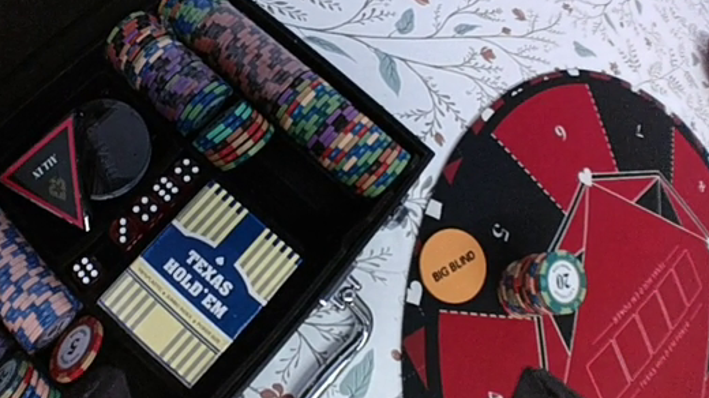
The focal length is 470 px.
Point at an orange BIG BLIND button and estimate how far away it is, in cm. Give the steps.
Position in the image: (451, 255)
Edges: (453, 229), (453, 303)
Size in the image = 303 - 229 = 74 px
Real size: about 4.8 cm
Depth = focal length * real size / size in the image = 470 * 4.8 / 74 = 30.5 cm
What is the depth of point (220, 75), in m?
0.269
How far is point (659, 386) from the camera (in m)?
0.293
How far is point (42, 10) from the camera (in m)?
0.224
